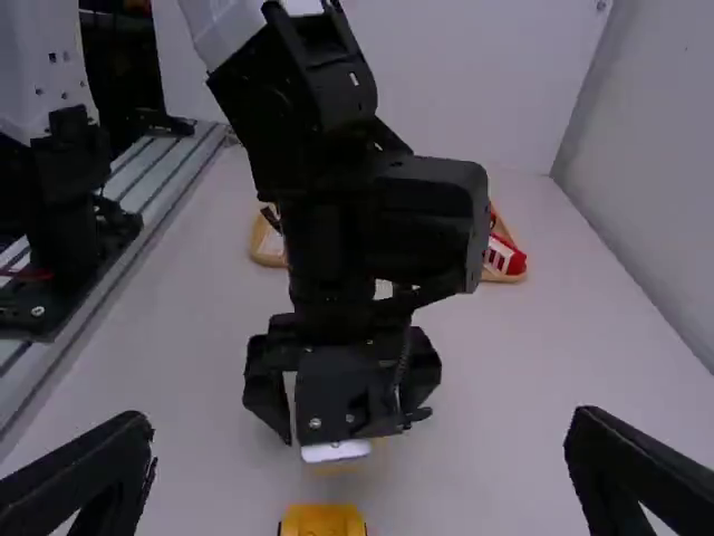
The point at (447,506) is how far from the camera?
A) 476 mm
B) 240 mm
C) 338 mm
C)
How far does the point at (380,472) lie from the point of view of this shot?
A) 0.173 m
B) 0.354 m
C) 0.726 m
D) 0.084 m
B)
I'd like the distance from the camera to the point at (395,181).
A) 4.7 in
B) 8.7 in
B)
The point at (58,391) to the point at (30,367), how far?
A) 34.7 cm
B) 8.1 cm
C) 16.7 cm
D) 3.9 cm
D)
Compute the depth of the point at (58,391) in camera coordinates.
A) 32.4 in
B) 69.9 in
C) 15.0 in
C)
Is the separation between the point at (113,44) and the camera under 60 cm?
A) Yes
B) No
B)
